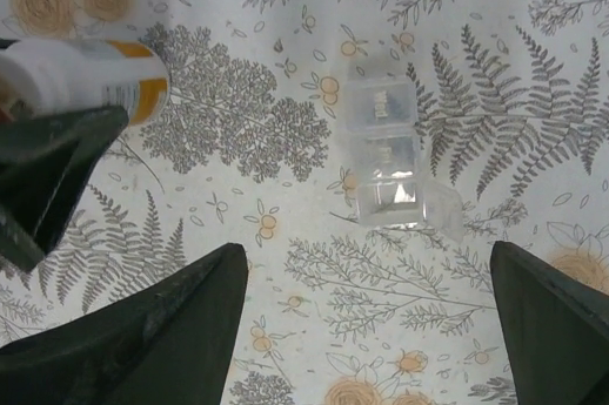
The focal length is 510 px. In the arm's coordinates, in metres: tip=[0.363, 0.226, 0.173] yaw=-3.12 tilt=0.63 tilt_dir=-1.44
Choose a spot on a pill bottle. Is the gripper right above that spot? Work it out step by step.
Pill bottle: at (48, 76)
Where the gripper would land: (393, 154)
Error right in the image ≈ -0.143 m
Error up in the image ≈ 0.049 m
Image right, in the arm's axes = (cos(yaw), sin(yaw)) = (cos(-3.12), sin(-3.12)) = (-1.000, -0.022)
Image up, in the arm's axes = (-sin(yaw), cos(yaw)) = (0.022, -1.000)
Move = error right · image right + error up · image up = -0.143 · (-1.000, -0.022) + 0.049 · (0.022, -1.000) = (0.144, -0.046) m
New position = tip + move = (0.363, 0.226) + (0.144, -0.046) = (0.507, 0.180) m
Distance to move = √(0.144² + (-0.046)²) = 0.151 m
Lined up (within 0.02 m)? 0.151 ≥ 0.02, so no
